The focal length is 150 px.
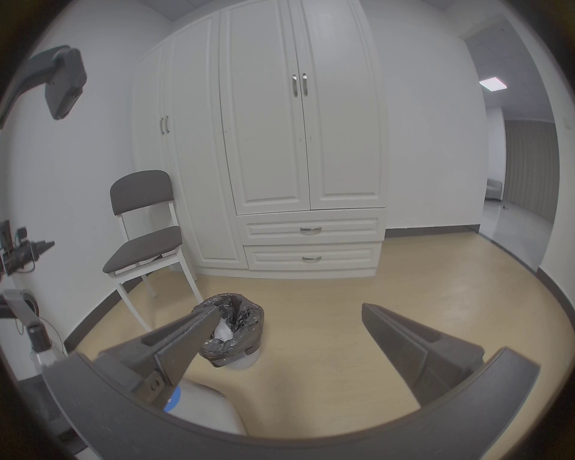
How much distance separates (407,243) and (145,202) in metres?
2.00

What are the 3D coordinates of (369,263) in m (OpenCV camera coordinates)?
(0.483, 0.194, 0.840)

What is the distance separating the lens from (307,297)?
0.81m

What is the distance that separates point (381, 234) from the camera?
75.5cm

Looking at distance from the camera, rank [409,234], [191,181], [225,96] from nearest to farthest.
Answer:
[225,96] < [191,181] < [409,234]

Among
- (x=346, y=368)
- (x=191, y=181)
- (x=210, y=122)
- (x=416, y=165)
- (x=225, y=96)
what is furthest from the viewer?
(x=416, y=165)

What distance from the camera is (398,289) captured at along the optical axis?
747 mm

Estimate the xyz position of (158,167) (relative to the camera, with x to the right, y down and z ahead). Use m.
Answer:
(-0.827, -0.405, 0.777)

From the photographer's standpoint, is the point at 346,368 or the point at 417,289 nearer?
the point at 346,368

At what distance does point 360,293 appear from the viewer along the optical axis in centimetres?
78.2

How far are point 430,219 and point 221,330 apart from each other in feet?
6.09

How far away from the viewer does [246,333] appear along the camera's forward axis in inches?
15.78

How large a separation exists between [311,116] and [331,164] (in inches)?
9.27

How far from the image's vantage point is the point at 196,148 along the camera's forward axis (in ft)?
2.33

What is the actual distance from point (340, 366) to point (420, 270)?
2.755 ft

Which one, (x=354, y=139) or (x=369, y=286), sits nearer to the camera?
(x=354, y=139)

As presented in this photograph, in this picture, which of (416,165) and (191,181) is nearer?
(191,181)

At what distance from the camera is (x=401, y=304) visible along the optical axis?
64.9 centimetres

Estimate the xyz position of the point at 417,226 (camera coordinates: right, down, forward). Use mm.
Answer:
(1287, -38, 1259)

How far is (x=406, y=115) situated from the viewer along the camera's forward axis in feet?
2.99

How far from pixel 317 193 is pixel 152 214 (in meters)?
1.15

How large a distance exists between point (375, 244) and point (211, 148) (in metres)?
1.02

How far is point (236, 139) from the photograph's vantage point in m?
0.68
